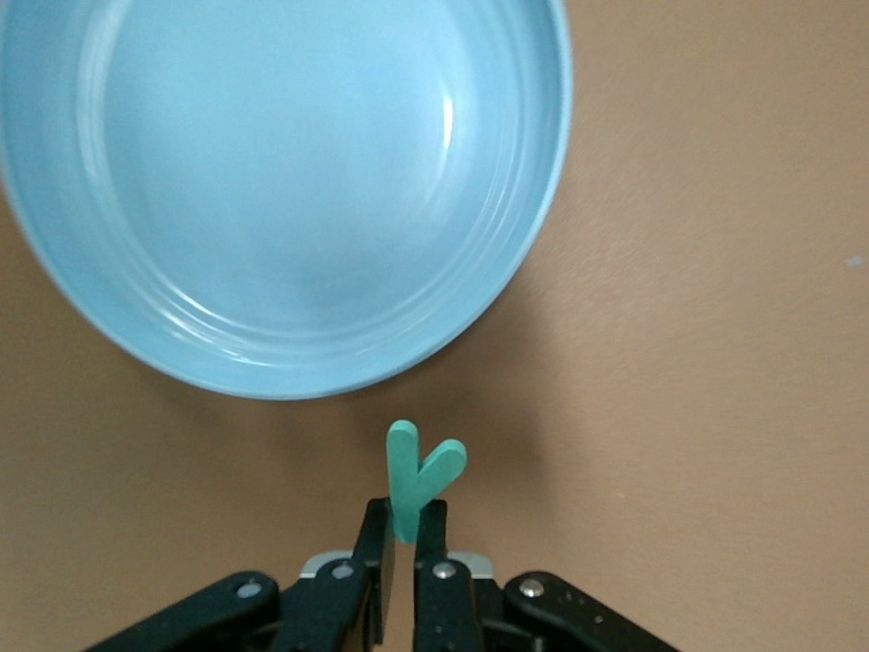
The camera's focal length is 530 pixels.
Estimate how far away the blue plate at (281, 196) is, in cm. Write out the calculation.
Physical size ~ 18.7 cm
Opposite edges: (11, 199), (550, 199)
Apparent size = 550 - 11 = 539 px
Distance from the camera = focal length * physical size / apparent size = 530 * 18.7 / 539 = 18.4 cm
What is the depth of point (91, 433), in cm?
22.2
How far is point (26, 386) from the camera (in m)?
0.22
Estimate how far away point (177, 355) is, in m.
0.19
